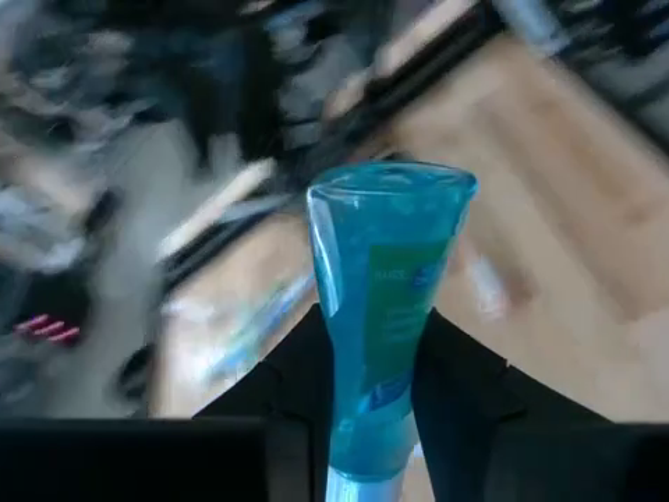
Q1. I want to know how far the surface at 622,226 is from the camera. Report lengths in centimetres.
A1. Approximately 38.2 cm

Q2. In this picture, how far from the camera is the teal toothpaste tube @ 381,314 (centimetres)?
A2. Approximately 8.9 cm

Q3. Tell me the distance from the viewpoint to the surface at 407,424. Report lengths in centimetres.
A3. Approximately 10.6 cm

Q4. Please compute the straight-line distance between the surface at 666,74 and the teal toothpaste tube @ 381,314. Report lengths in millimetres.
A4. Approximately 532 mm

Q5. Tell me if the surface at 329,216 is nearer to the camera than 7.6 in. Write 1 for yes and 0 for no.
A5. 1

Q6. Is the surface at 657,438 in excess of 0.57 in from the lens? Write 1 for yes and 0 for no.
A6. 1

